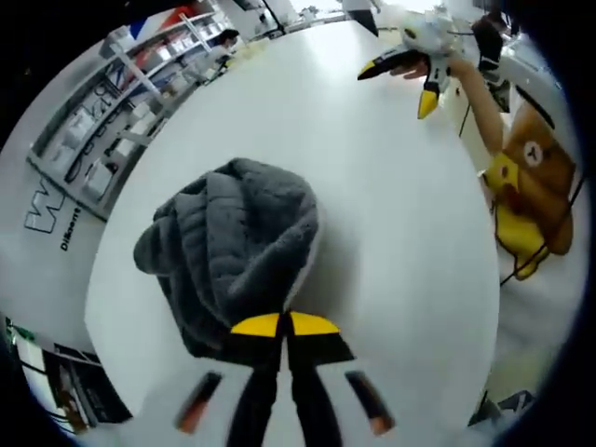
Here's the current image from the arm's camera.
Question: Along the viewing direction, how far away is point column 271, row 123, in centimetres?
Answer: About 35.5 centimetres.

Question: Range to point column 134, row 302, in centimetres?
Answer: About 29.2 centimetres.

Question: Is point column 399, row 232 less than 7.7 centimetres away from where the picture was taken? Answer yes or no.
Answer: No.

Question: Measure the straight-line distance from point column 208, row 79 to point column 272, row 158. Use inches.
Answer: About 46.2 inches.

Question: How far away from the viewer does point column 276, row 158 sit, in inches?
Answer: About 11.7 inches.

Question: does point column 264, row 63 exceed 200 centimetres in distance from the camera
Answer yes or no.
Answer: No.

